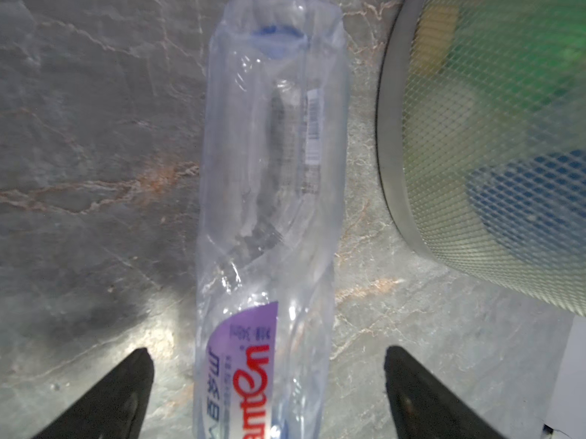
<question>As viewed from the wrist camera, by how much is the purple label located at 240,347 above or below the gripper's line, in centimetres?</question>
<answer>You need 1.9 centimetres up.</answer>
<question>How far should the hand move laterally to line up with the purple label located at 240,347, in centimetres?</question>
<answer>About 0.6 centimetres left.</answer>
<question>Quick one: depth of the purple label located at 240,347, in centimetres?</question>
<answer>Its depth is about 7.9 centimetres.</answer>
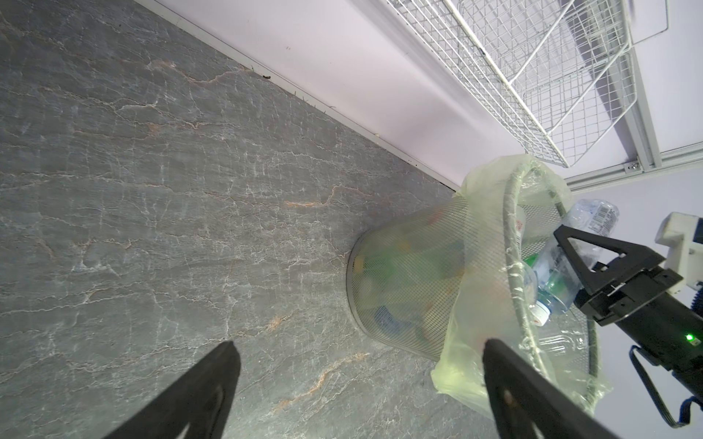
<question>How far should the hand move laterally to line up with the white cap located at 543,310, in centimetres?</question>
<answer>About 23.4 centimetres right.</answer>
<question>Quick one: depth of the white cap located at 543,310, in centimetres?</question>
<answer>Its depth is about 30.5 centimetres.</answer>
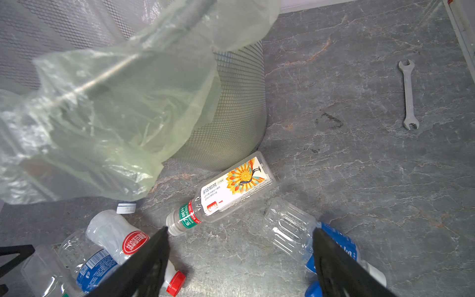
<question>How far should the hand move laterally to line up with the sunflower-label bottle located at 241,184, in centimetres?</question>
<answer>About 0.5 centimetres right.</answer>
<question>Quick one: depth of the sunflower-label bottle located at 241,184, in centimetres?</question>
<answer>Its depth is about 26.4 centimetres.</answer>
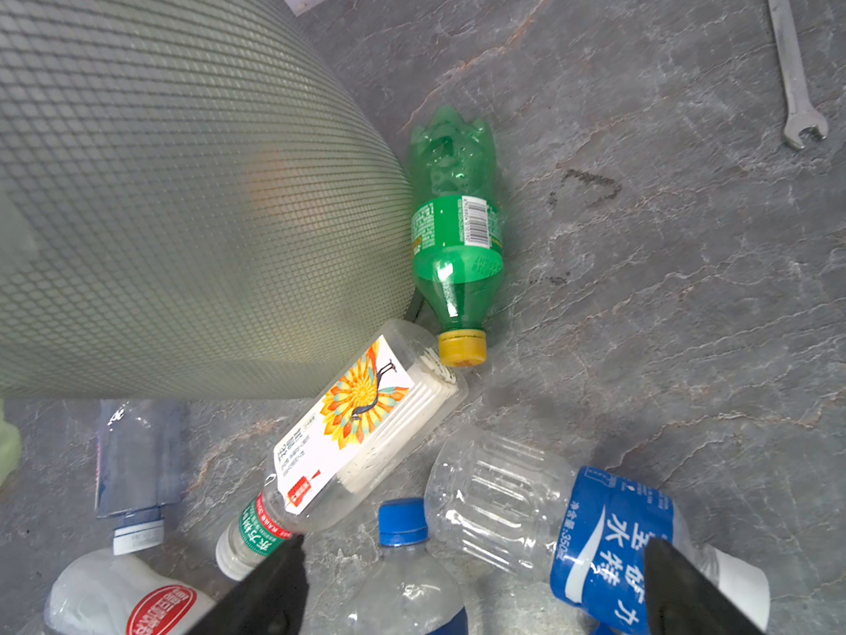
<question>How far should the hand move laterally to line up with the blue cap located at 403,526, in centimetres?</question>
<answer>About 4.0 centimetres left.</answer>
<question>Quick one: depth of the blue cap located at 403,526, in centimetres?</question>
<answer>Its depth is about 23.4 centimetres.</answer>
